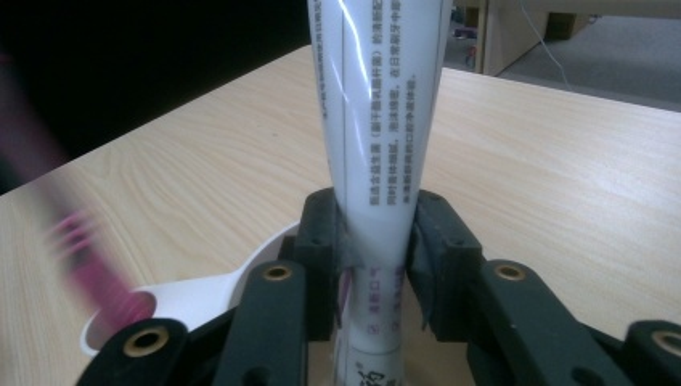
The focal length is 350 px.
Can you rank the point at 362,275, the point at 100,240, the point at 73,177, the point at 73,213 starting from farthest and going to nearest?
1. the point at 73,177
2. the point at 73,213
3. the point at 100,240
4. the point at 362,275

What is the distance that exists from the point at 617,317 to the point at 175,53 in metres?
0.562

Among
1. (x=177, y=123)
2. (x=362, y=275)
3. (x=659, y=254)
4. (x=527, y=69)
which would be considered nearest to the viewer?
(x=362, y=275)

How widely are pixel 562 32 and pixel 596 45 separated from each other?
18.7 centimetres

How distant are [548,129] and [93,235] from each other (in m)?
0.395

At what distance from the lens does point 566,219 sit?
0.717ft

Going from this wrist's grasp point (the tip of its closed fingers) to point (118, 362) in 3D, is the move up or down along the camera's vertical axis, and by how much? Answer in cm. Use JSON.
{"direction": "down", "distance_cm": 1.9}

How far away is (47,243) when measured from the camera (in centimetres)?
30.2

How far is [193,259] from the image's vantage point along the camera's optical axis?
0.838ft

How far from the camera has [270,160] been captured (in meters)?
0.330

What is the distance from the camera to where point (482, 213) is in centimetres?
23.5

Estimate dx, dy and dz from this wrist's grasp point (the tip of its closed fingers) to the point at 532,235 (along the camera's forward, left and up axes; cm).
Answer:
(10.2, -11.0, -2.0)

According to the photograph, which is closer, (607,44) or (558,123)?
(558,123)

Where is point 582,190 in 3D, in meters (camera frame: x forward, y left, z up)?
(0.233, -0.163, 0.001)

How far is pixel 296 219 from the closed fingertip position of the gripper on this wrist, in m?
0.159

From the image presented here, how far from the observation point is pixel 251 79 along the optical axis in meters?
0.486

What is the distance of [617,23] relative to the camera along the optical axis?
6.263 feet

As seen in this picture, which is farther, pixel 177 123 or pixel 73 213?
pixel 177 123

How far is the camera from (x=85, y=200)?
0.341m

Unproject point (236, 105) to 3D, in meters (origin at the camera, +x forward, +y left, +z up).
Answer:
(0.434, 0.128, 0.109)

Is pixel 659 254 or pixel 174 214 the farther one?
pixel 174 214

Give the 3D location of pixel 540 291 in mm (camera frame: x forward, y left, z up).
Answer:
(66, -38, -19)

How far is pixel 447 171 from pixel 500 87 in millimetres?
143

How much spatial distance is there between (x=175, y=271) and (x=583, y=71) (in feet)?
6.418

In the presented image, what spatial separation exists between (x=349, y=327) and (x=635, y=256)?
187 mm

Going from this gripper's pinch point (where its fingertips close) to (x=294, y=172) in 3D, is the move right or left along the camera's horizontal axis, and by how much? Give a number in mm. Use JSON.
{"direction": "left", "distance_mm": 49}

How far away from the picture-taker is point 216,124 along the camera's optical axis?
40.6 cm
